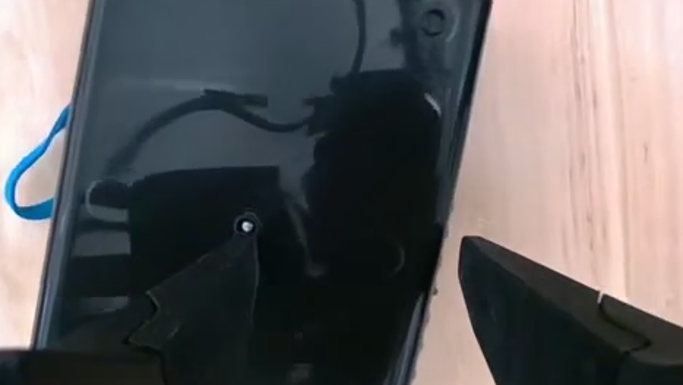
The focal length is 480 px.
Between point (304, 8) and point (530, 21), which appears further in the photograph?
point (530, 21)

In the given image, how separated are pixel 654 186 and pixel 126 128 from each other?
14.5 centimetres

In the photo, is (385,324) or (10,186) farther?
(10,186)

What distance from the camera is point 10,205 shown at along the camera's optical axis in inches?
5.39

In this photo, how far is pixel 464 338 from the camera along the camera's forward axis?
146 millimetres

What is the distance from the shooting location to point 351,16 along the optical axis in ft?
0.330

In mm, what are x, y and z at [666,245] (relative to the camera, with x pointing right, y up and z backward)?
(96, -16, -145)

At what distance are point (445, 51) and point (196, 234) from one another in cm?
6.8

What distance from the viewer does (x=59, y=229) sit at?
0.102 metres

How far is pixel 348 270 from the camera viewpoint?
10.8 cm

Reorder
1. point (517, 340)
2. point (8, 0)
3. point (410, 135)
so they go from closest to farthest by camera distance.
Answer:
point (517, 340)
point (410, 135)
point (8, 0)

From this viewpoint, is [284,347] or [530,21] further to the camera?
[530,21]

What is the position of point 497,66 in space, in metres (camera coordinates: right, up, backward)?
(0.045, 0.036, -0.137)

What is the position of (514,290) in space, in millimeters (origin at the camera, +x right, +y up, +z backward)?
(30, -17, -84)

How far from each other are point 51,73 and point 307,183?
3.51 inches

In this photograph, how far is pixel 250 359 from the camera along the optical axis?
108 mm

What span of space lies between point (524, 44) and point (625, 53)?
29mm

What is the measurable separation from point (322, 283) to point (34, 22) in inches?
4.44

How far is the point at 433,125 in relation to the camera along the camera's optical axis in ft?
0.346

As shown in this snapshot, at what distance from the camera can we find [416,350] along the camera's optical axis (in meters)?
0.114

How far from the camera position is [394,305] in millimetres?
110

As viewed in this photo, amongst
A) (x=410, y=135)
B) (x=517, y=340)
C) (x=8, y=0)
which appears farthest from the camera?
(x=8, y=0)

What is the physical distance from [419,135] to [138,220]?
0.065 m
